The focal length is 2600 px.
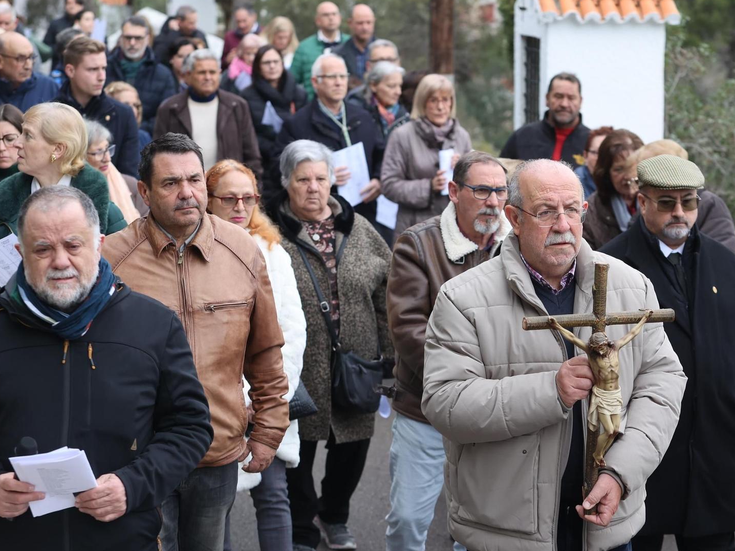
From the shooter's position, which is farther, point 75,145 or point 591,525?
point 75,145

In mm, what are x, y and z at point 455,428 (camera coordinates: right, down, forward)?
(258, 450, 7659)

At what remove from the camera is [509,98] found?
62.6 m

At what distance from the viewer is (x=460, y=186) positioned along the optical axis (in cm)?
1036

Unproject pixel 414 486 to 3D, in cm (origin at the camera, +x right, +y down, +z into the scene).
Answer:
(19, 85, 1052)

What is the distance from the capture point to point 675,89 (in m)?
27.9

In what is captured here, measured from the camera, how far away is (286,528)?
10889 millimetres

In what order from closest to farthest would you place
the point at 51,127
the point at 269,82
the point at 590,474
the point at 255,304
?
1. the point at 590,474
2. the point at 255,304
3. the point at 51,127
4. the point at 269,82

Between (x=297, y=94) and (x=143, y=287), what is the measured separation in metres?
12.9

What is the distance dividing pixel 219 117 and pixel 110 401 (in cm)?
1186

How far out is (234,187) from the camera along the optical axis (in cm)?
1101

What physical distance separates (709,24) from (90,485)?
64631mm

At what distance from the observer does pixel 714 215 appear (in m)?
12.1

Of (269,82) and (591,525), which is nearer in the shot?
(591,525)

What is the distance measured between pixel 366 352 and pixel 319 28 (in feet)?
44.9

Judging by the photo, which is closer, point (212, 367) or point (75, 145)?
point (212, 367)

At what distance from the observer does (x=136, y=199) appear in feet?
49.1

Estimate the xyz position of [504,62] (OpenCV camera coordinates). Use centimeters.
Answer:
(349, -541, 6604)

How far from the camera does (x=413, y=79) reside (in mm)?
20398

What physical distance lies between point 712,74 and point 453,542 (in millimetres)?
44428

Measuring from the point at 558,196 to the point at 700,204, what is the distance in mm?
4482

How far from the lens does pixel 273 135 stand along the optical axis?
20728 millimetres

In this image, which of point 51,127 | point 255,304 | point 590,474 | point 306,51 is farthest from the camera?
point 306,51
